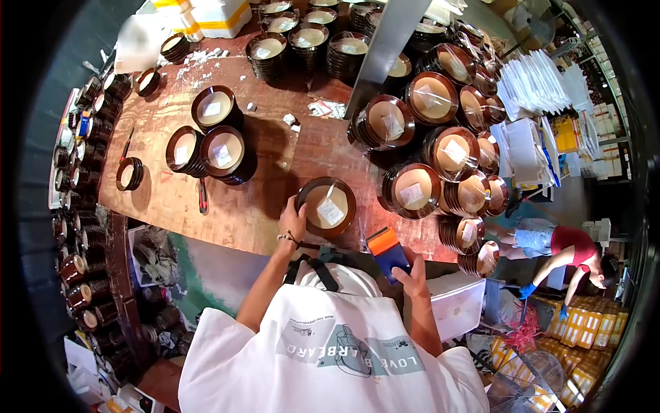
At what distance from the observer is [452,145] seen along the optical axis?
1.803 ft

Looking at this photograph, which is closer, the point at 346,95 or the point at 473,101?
the point at 473,101

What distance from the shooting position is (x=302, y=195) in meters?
0.58

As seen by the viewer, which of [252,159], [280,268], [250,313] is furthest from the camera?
[252,159]

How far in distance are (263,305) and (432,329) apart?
0.41 m

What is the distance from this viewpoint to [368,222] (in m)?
0.82

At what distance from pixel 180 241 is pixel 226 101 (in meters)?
1.39

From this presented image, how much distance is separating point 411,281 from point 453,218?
443 millimetres

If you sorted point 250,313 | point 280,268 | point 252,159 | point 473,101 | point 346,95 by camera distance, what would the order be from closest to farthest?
point 250,313, point 280,268, point 473,101, point 252,159, point 346,95

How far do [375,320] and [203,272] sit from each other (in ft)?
5.30

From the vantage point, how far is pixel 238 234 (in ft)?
2.58

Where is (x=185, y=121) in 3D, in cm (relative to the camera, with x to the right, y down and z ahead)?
(-72.4, -40.4, 72.8)

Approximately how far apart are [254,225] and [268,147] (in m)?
0.32

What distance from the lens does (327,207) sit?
61.3cm

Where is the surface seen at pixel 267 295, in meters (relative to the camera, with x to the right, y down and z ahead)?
(-0.173, 0.204, 0.448)

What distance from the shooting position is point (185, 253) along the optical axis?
4.506 ft

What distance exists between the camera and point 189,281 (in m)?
1.37

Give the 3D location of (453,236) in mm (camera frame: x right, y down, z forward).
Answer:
(435, 106, 729)

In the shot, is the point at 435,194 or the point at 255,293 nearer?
the point at 255,293

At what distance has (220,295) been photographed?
1448 millimetres

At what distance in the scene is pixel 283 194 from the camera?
0.79 m

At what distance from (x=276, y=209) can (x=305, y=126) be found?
0.34 metres
